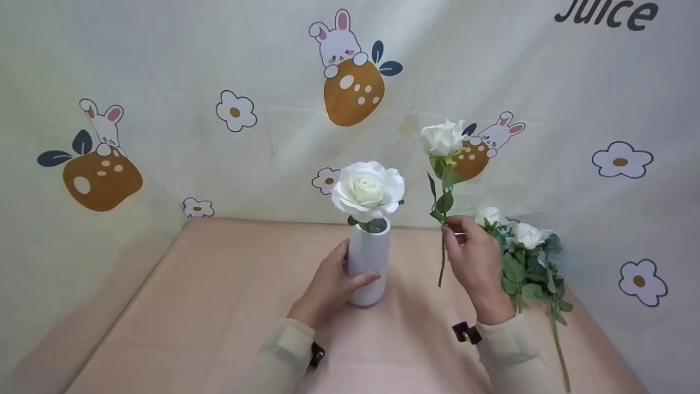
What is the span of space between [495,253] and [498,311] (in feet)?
0.27

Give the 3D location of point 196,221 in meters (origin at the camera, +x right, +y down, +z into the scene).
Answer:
(-0.440, 0.072, 0.796)

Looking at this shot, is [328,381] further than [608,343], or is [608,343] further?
[608,343]

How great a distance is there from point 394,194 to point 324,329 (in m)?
0.35

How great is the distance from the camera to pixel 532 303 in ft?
2.16

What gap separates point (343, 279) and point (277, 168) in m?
0.34

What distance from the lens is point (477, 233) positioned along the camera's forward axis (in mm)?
454

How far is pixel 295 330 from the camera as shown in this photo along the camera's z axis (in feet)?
1.46

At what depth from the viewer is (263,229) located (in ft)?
2.60

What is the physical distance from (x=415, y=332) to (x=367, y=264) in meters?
0.18

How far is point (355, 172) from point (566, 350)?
571 millimetres

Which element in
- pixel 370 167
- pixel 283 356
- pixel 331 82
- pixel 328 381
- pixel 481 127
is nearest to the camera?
pixel 370 167

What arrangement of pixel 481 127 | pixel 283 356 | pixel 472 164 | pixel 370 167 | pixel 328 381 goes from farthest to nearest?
pixel 472 164
pixel 481 127
pixel 328 381
pixel 283 356
pixel 370 167

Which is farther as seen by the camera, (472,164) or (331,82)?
(472,164)

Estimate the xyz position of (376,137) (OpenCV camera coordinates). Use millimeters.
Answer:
(48, -129, 642)

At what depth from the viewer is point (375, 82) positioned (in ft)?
1.74

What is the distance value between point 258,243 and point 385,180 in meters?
0.49

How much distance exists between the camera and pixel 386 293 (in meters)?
0.65

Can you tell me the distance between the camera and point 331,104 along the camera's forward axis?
583mm

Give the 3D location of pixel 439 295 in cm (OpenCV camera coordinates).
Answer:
(19.4, 23.0, 65.4)

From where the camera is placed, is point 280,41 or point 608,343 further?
point 608,343

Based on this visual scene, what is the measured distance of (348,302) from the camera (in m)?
0.62

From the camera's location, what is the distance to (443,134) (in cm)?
42.7
